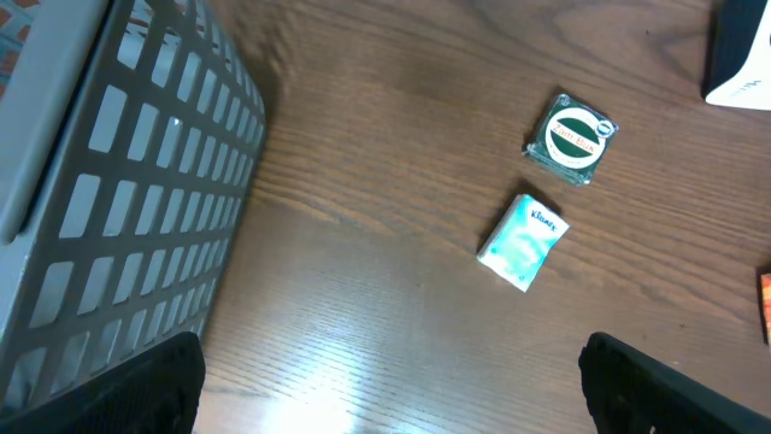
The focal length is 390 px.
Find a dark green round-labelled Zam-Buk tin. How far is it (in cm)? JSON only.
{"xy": [576, 132], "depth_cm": 35.9}
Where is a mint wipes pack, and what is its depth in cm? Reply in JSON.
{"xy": [531, 228], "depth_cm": 34.8}
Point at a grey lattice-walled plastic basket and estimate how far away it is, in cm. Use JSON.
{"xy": [133, 110], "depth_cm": 16.9}
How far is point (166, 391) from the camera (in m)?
0.085
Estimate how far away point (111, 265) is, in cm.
18.6
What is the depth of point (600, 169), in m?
0.381
